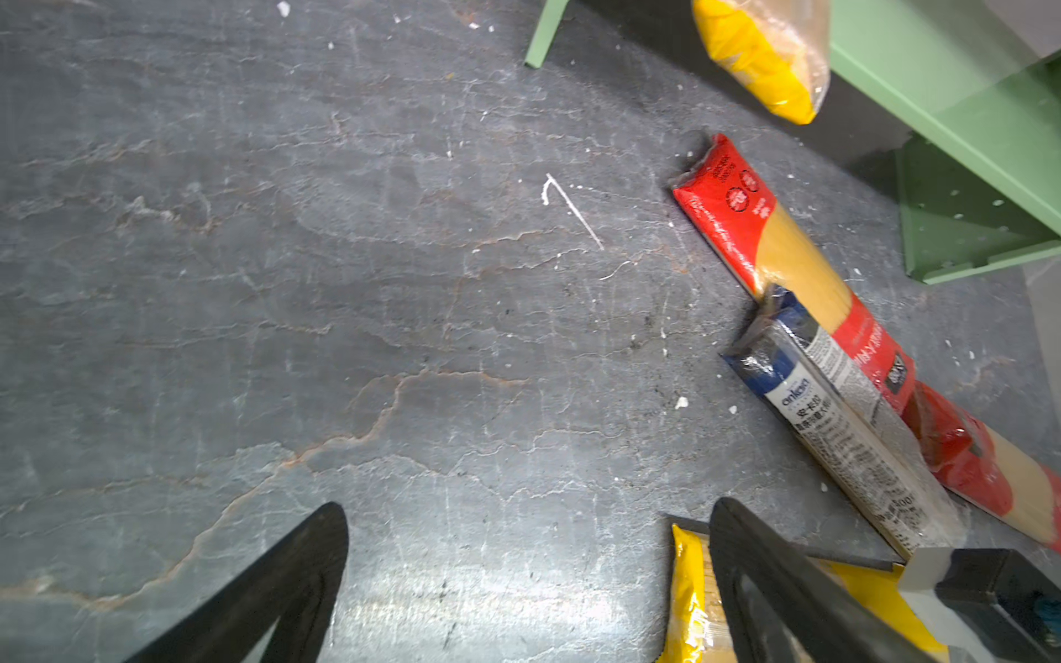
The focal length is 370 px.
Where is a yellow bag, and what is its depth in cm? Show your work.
Pixel: (764, 37)
Edge pixels: (715, 62), (828, 62)
Apparent size = 828 - 715 = 113 px
Actual size ≈ 5.2 cm
Distance from the camera = focal length · actual size / apparent size = 370 · 5.2 / 113 = 17.0 cm
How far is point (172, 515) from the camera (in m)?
0.175
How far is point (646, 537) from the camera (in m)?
0.254
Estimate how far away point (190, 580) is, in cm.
17.3
